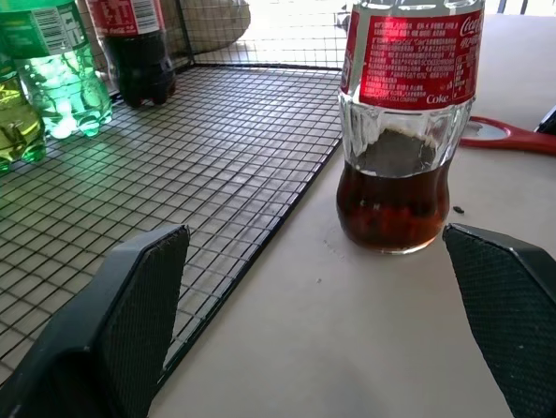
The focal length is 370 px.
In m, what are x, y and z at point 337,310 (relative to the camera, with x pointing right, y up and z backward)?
(0.025, -0.043, -0.157)

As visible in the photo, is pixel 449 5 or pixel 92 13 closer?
pixel 449 5

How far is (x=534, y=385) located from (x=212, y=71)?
1.537 feet

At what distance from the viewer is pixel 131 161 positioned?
0.280 meters

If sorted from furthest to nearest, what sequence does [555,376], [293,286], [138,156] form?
1. [138,156]
2. [293,286]
3. [555,376]

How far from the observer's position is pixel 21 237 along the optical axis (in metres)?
0.213

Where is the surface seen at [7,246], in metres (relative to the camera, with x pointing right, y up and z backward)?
(-0.152, -0.021, -0.208)

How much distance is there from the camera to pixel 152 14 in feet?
1.097

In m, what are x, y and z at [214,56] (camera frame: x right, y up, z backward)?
(-0.089, 0.216, -0.524)

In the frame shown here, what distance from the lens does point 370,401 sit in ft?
0.406

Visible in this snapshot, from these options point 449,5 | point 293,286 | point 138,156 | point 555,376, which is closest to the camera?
point 555,376

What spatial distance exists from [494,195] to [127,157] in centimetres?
25.5

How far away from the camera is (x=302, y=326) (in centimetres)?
15.1

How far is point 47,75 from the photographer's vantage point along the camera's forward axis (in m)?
0.281

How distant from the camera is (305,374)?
0.134m

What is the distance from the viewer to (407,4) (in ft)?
0.421

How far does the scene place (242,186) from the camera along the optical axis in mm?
238

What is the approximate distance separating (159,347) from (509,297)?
2.87 inches

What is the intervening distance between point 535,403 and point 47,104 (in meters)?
0.345

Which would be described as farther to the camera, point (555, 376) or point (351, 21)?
point (351, 21)

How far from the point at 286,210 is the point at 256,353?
0.091 meters

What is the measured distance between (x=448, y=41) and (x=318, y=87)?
0.259 metres

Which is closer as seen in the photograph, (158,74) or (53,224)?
(53,224)
